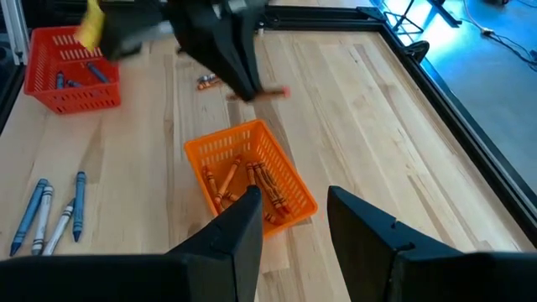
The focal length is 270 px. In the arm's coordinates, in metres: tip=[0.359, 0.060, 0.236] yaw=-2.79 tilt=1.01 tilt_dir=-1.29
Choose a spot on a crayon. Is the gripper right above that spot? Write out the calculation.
Crayon: at (34, 201)
Where the gripper would land: (258, 299)
Gap right in the image: about -0.272 m
Gap up in the image: about 0.095 m
Image right, in the arm's axes = (cos(yaw), sin(yaw)) = (cos(-2.79), sin(-2.79)) = (-0.939, -0.344)
Image up, in the arm's axes = (-sin(yaw), cos(yaw)) = (0.344, -0.939)
Move = gap right * image right + gap up * image up = -0.272 * (-0.939, -0.344) + 0.095 * (0.344, -0.939) = (0.288, 0.004) m
Goal = tip + move = (0.359, 0.060) + (0.288, 0.004) = (0.647, 0.064) m
Distance to move = sqrt(0.288^2 + 0.004^2) = 0.288 m
Lined up (within 0.02 m)? 0.288 >= 0.02, so no
